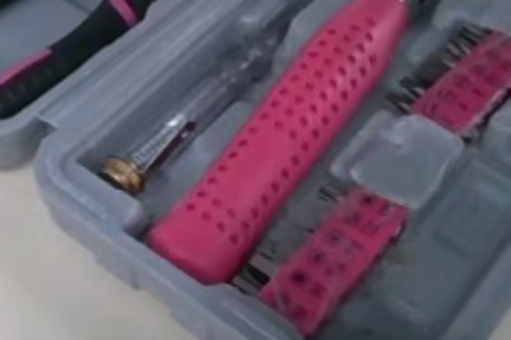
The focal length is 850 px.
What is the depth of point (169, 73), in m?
0.252
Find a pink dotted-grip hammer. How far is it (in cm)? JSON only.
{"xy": [214, 225], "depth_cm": 22.0}
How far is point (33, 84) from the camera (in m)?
0.250
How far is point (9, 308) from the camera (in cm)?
22.6
